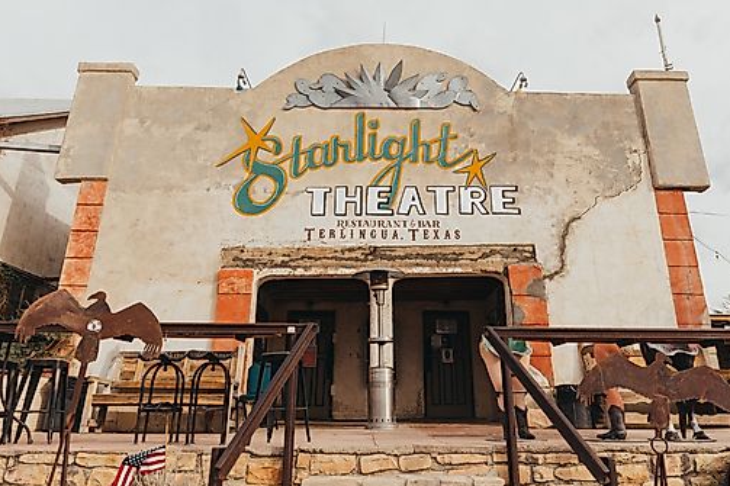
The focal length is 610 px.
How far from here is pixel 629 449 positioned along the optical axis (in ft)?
15.1

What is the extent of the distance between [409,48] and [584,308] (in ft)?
15.5

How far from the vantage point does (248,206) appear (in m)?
8.59

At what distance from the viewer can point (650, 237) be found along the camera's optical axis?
8.33 m

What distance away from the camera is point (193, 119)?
9.06m

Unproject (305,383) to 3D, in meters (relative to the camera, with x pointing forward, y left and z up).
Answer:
(5.51, 0.52, -1.25)

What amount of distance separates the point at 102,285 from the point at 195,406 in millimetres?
3707

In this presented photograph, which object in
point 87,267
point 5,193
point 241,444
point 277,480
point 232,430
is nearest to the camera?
point 241,444

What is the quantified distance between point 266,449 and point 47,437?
2869 millimetres

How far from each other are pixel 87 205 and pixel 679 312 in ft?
26.8

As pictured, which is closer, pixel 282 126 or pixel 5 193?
pixel 282 126

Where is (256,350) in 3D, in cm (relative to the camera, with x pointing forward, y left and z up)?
(922, 162, -159)

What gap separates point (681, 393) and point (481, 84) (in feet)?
20.2

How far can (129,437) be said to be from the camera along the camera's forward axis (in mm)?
6192

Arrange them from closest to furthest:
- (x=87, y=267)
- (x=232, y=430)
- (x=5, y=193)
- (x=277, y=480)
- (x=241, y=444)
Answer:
(x=241, y=444) → (x=277, y=480) → (x=232, y=430) → (x=87, y=267) → (x=5, y=193)

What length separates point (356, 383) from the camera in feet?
36.8

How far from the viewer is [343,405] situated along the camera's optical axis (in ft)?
36.4

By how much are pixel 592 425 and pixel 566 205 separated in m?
3.07

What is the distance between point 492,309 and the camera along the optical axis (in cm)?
1117

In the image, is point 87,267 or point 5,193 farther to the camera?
point 5,193

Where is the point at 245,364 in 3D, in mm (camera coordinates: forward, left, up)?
(6650, 1274, -1303)

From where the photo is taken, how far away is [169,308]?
8089 millimetres

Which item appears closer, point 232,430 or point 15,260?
point 232,430
